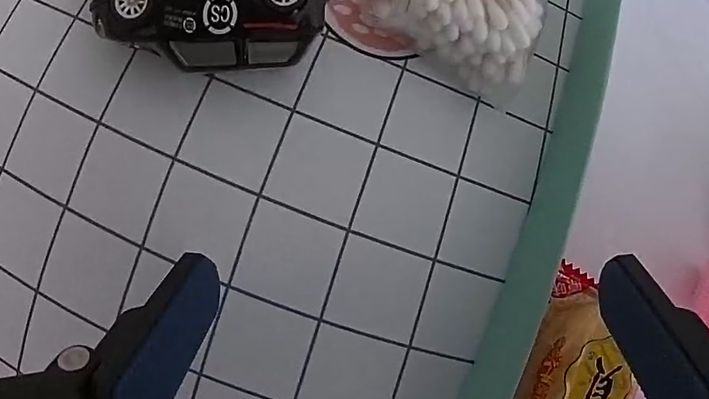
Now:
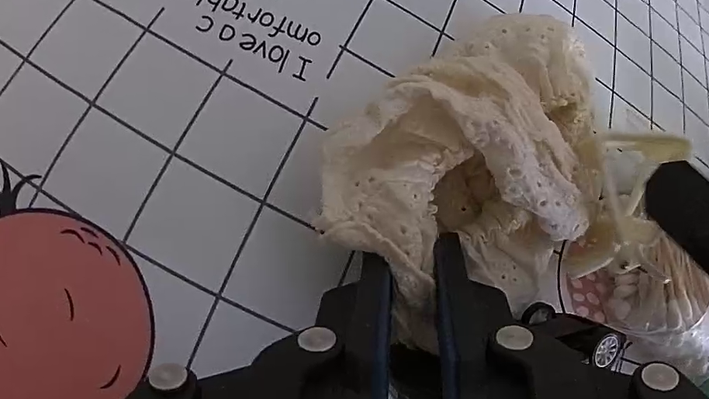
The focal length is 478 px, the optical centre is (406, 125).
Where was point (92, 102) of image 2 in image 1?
out of view
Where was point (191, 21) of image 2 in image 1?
out of view
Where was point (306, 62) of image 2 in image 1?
out of view
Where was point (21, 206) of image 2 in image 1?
out of view
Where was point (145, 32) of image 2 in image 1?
out of view
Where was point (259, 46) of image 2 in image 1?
out of view
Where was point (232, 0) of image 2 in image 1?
out of view
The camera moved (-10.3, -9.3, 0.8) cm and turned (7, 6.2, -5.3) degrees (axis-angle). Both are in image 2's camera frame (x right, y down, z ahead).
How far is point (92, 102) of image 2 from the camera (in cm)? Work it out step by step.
Match in image 1: out of view, so can't triangulate
Estimated depth ≈ 11.6 cm
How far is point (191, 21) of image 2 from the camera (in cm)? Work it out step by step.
Match in image 1: out of view, so can't triangulate
Estimated depth ≈ 13.9 cm
